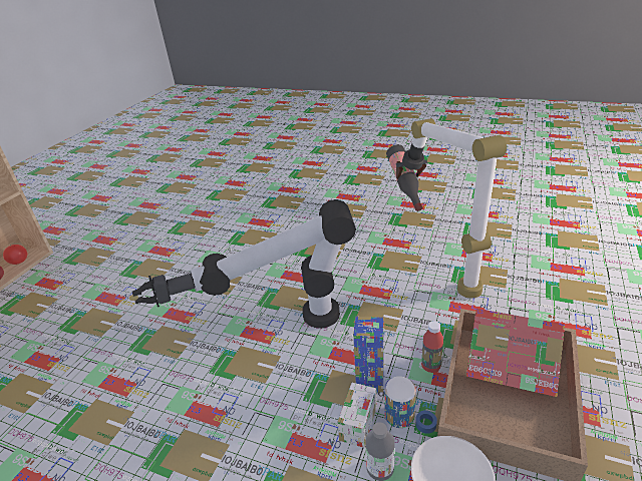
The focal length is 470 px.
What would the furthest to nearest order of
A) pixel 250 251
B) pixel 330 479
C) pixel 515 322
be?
pixel 250 251 → pixel 515 322 → pixel 330 479

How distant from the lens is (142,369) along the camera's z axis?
1357mm

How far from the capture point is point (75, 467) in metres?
1.12

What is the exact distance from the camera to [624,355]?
1267 mm

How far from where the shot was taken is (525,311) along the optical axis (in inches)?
56.36

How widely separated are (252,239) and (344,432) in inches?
37.71

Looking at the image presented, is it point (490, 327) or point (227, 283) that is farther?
point (227, 283)

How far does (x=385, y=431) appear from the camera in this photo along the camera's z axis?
971 mm

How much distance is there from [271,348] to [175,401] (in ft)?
0.98

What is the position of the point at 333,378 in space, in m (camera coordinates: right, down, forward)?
(0.034, 0.378, 1.278)

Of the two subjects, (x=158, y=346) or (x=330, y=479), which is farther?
(x=158, y=346)

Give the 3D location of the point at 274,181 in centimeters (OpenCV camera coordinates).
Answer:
(-22.8, -28.7, 227.7)

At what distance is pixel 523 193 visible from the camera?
2.00m

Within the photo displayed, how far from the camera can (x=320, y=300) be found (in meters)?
1.40

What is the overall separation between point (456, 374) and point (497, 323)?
0.587 feet

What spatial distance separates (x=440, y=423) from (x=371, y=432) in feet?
0.57

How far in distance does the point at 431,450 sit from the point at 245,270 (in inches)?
27.16

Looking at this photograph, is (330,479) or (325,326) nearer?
(330,479)

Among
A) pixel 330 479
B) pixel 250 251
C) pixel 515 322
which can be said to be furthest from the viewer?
pixel 250 251

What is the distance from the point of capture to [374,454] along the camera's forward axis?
3.225ft

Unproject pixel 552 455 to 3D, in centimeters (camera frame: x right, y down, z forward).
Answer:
(48.5, 45.2, 97.8)

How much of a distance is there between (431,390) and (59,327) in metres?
1.20

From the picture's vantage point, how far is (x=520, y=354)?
3.834 feet
